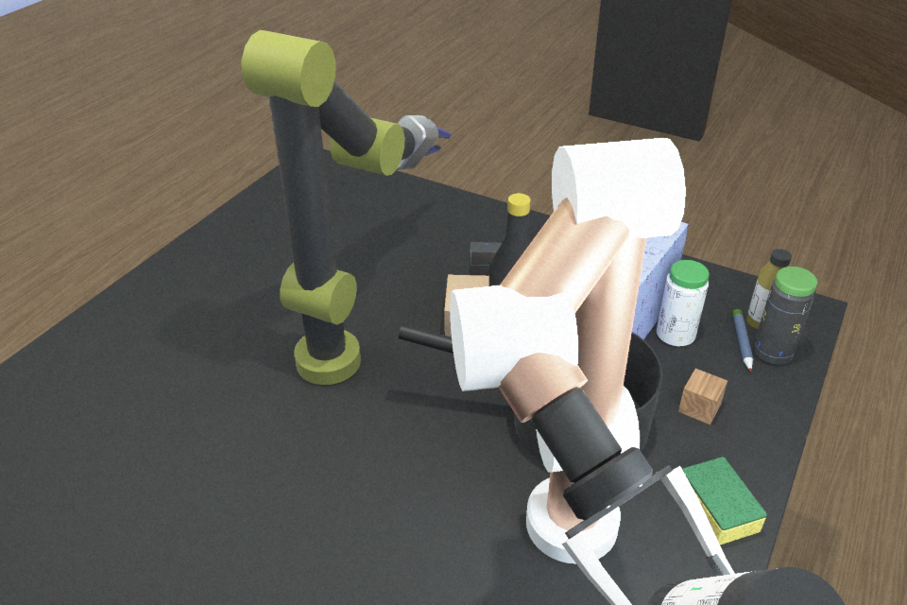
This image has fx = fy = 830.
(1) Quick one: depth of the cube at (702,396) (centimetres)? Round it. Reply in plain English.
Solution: Roughly 119 centimeters.
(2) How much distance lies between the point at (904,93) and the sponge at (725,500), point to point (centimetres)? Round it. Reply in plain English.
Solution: Approximately 354 centimeters.
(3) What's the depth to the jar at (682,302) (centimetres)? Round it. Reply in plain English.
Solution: Depth: 128 centimeters.
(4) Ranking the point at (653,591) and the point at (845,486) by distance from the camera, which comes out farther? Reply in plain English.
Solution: The point at (845,486) sits farther back.
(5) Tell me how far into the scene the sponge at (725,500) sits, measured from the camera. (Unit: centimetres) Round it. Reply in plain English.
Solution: About 106 centimeters from the camera.
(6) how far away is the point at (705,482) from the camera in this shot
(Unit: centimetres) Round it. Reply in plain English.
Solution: Roughly 109 centimeters.
